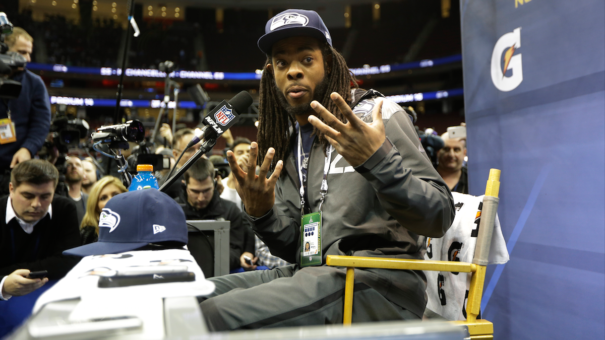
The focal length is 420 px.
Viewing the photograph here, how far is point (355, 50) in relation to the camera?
18672 mm

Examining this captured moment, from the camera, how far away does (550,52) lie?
205 cm

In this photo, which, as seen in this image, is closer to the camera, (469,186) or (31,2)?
(469,186)

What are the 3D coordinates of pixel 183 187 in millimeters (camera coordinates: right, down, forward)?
(-974, 141, 3473)

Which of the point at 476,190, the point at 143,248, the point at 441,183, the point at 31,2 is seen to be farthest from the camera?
the point at 31,2

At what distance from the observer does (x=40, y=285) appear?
2.17 metres

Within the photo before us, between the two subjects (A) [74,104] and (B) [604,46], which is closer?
(B) [604,46]

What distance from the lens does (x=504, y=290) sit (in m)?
2.30

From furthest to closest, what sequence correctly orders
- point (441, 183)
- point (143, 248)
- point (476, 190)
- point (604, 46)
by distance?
point (476, 190)
point (604, 46)
point (441, 183)
point (143, 248)

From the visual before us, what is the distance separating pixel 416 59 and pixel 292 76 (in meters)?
17.6

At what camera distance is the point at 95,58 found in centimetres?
1816

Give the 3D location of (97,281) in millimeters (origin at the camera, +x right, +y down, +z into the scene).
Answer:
(-332, 181, 686)

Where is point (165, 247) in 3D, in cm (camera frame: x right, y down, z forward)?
(-35, 20, 108)

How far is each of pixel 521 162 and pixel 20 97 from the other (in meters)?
3.43

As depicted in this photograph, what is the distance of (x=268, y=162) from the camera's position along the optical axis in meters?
1.36

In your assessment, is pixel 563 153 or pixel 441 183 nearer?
pixel 441 183

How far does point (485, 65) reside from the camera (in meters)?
2.52

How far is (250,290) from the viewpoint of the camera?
3.84 ft

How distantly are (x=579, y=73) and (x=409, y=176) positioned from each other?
4.17 ft

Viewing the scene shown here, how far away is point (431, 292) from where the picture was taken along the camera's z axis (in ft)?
5.88

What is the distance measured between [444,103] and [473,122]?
1796 cm

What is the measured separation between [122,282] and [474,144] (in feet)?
7.77

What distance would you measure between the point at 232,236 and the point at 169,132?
119 inches
